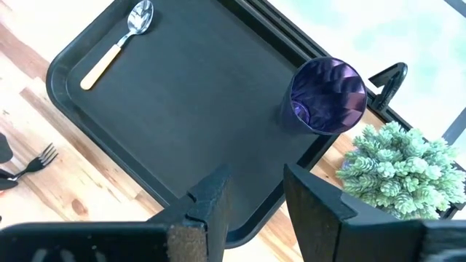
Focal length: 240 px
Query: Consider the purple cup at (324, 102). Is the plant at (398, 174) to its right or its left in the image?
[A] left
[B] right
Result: [B] right
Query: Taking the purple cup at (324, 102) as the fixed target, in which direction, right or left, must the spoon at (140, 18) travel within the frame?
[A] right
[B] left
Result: [A] right
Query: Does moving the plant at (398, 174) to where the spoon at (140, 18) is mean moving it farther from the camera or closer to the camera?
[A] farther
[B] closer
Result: [A] farther
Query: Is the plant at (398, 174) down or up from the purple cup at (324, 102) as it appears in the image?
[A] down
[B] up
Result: [A] down
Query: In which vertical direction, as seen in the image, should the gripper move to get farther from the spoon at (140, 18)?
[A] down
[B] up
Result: [A] down
